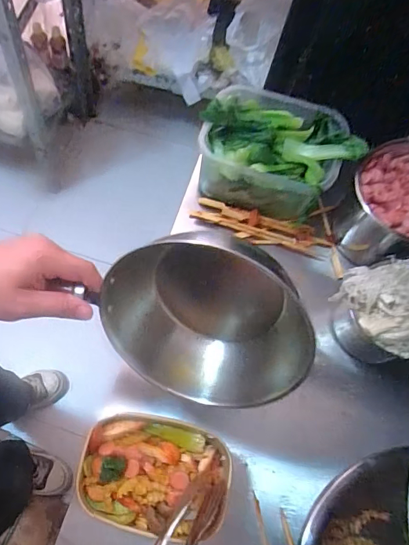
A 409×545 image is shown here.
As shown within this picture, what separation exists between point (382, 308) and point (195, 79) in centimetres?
125.4

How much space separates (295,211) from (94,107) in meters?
1.361

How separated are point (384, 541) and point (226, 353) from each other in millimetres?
305

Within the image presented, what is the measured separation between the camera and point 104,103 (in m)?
1.708

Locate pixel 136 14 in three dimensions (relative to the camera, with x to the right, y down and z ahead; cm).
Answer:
(-26.4, -90.6, 155.5)

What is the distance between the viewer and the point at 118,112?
1.783 meters

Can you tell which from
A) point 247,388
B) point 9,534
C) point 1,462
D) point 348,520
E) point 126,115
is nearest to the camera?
point 247,388

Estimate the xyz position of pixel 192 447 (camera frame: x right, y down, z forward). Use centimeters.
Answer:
(-1.6, 20.2, 44.7)

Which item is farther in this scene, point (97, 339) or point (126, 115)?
point (126, 115)

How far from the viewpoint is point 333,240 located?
2.181 ft

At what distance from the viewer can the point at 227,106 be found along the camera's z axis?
60.3 centimetres

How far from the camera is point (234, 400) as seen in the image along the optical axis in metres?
0.393

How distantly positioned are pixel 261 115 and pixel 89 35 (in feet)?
3.747

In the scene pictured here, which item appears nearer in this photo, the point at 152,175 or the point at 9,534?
the point at 9,534

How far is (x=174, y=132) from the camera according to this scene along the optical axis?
6.041 feet

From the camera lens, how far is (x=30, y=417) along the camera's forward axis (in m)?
1.159

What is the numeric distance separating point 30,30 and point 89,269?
55.82 inches

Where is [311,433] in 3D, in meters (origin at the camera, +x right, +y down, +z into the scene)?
(0.139, 0.221, 0.563)

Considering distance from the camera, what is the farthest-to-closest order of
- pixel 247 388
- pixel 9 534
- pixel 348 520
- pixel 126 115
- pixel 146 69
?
pixel 126 115
pixel 146 69
pixel 9 534
pixel 348 520
pixel 247 388

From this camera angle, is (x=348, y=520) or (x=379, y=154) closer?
(x=348, y=520)

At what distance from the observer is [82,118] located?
5.697 feet

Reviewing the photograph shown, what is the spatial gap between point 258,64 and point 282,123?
999mm

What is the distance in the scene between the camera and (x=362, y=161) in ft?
1.986
